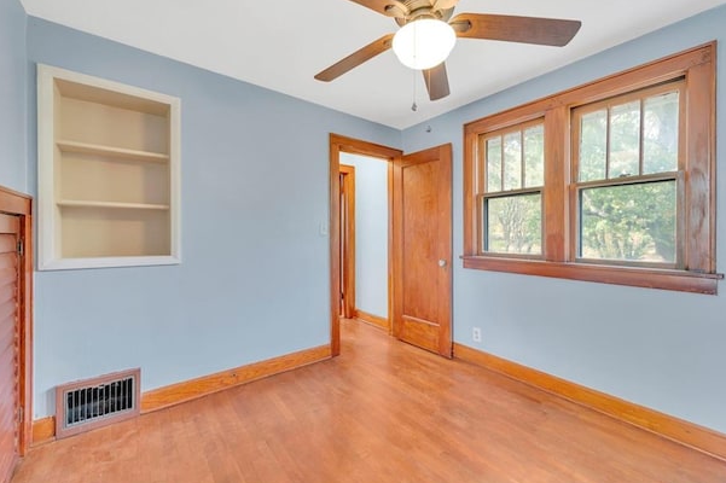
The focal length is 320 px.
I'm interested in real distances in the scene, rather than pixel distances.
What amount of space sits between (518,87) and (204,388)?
344cm

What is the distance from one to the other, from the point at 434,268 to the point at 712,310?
1993 mm

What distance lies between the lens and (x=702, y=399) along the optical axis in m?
1.77

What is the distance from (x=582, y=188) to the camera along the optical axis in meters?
2.30

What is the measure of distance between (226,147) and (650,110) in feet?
9.76

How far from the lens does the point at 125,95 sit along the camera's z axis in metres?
2.15

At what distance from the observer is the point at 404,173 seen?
366 centimetres

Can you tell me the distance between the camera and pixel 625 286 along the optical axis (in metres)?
2.05

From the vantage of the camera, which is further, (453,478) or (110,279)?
(110,279)

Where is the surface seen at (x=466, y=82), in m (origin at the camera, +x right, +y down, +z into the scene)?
(0.86, -1.31, 2.59)

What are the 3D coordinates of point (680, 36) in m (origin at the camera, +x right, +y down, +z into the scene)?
(1.86, -1.20, 1.79)

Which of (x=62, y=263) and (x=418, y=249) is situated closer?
(x=62, y=263)

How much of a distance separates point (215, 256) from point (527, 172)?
103 inches

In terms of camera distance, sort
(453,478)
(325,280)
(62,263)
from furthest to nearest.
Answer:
(325,280) → (62,263) → (453,478)

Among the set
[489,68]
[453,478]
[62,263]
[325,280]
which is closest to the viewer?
[453,478]

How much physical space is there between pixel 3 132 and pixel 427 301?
323cm

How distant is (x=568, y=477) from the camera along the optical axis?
5.22 ft

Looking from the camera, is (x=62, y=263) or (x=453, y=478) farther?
(x=62, y=263)

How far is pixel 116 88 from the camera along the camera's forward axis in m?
2.10

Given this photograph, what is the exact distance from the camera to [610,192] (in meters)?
2.17

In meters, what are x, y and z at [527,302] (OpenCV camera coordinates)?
(1.35, 0.50, 2.59)

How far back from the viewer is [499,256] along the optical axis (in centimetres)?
285

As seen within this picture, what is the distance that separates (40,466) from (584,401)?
3275 millimetres
